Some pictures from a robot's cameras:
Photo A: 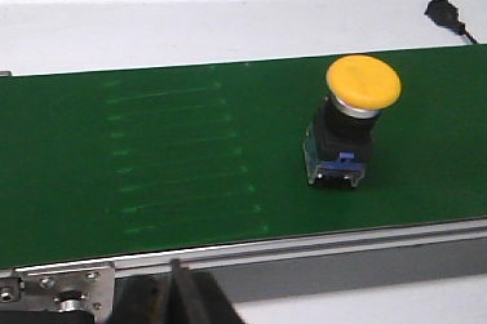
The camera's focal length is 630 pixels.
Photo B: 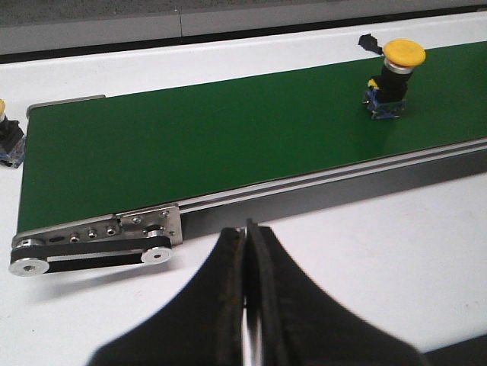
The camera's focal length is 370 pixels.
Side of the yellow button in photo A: right.
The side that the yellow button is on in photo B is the right.
